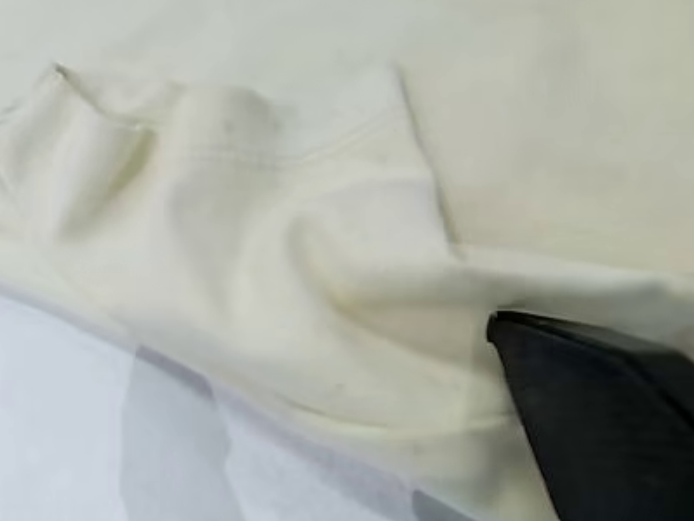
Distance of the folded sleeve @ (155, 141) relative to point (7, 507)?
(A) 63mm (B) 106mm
B

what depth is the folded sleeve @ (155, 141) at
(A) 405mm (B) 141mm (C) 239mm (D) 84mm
B

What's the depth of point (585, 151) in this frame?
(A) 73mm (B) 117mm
B

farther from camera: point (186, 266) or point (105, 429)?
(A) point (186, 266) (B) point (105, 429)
B

